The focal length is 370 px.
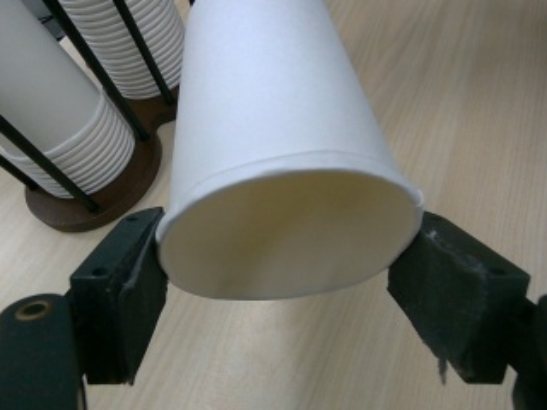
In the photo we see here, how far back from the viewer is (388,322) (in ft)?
0.606

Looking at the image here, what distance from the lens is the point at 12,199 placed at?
27.8 cm

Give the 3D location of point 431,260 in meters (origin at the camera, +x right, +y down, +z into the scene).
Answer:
(0.031, 0.011, 0.075)

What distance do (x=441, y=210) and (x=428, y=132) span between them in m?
0.059

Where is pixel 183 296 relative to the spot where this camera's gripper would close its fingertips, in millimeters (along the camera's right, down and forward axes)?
(-54, 45, 96)

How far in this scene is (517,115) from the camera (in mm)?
238

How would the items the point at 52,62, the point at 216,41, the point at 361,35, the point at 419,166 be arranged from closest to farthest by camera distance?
the point at 216,41
the point at 52,62
the point at 419,166
the point at 361,35

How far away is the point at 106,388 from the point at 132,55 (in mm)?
217

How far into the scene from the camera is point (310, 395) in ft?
0.568

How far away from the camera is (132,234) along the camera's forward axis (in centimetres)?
7.7

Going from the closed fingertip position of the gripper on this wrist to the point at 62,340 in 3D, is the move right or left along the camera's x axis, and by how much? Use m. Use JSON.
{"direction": "left", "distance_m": 0.035}

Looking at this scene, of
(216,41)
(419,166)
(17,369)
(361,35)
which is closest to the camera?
(17,369)

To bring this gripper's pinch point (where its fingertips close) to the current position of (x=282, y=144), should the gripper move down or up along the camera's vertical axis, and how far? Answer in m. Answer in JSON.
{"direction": "up", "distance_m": 0.018}

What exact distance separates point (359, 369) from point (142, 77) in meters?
0.245

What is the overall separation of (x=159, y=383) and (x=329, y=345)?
0.290 feet

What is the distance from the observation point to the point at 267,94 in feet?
0.232

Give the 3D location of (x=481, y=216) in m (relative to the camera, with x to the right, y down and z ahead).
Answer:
(0.111, 0.006, 0.206)

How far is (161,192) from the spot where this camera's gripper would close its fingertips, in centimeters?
16.3

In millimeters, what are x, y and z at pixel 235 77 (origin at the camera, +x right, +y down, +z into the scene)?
(-8, -26, 76)

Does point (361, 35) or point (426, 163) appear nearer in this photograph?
point (426, 163)

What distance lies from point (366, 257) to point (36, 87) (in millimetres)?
196

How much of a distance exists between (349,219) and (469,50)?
265 millimetres

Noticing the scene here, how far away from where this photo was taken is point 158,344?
197 mm

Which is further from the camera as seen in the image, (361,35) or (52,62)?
(361,35)

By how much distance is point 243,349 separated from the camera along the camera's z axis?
0.619 ft

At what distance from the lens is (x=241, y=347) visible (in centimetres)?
18.9

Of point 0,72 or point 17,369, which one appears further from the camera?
point 0,72
